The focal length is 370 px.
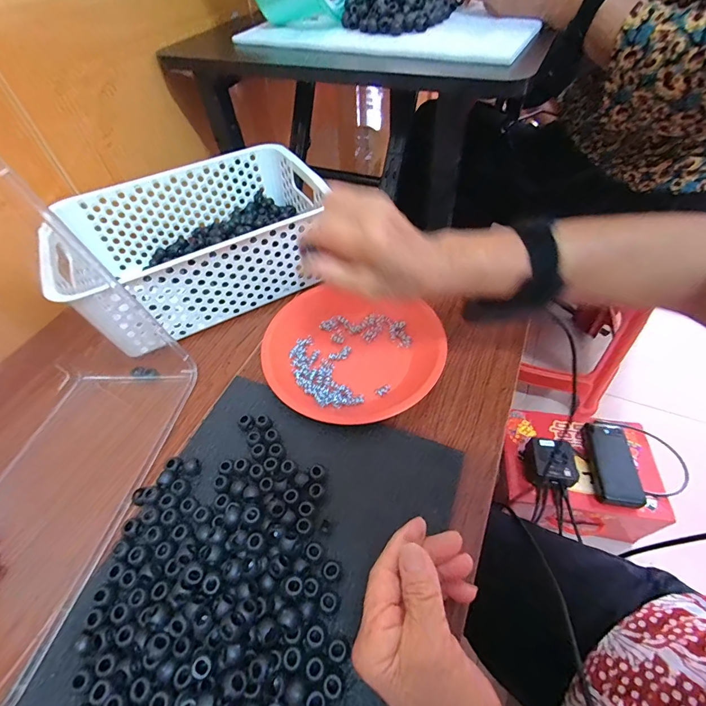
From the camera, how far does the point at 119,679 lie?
0.248 meters

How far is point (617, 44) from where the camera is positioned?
0.402 meters

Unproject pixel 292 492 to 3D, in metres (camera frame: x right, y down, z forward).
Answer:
(-0.051, 0.118, 0.317)

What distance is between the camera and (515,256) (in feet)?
0.916

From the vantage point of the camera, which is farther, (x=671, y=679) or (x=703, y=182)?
(x=703, y=182)

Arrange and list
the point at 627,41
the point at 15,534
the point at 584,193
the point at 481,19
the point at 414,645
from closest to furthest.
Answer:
the point at 414,645, the point at 15,534, the point at 627,41, the point at 481,19, the point at 584,193

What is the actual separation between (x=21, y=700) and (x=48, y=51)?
60.1cm

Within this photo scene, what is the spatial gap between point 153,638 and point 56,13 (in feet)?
2.035

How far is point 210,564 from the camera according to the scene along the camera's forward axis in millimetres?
278

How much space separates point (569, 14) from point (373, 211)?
1.361 feet

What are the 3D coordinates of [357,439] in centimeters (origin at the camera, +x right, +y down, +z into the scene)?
(0.4, 8.3, 35.8)

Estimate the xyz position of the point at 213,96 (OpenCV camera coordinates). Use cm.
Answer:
(-19.7, -36.3, 52.9)

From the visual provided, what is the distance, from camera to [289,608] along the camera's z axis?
10.19 inches

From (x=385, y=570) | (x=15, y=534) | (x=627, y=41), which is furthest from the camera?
(x=627, y=41)

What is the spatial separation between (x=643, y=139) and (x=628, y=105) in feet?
0.329

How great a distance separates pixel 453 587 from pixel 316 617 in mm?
100

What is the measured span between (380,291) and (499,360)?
0.655 feet

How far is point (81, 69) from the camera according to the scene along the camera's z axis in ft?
1.468

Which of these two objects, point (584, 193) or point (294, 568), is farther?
point (584, 193)

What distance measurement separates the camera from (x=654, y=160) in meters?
0.506

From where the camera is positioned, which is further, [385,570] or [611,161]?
[611,161]

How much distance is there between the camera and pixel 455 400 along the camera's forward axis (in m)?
0.389

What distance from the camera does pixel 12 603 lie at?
0.986 feet
